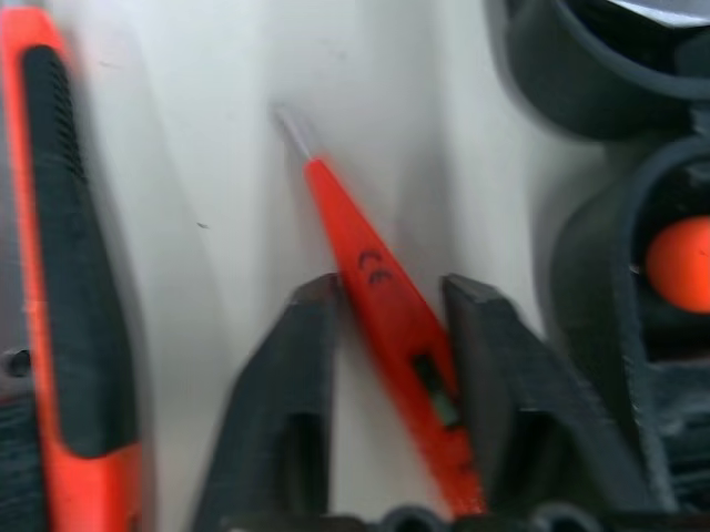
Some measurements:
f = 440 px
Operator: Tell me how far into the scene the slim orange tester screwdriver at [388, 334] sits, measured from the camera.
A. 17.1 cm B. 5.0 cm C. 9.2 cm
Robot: C
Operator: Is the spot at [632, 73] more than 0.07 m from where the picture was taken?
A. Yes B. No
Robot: A
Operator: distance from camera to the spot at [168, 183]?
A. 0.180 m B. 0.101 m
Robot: B
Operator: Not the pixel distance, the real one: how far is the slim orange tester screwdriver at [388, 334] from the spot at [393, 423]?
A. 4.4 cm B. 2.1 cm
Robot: B
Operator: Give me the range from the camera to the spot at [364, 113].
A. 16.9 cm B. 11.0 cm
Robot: B
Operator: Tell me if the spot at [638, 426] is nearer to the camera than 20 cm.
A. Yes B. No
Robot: A
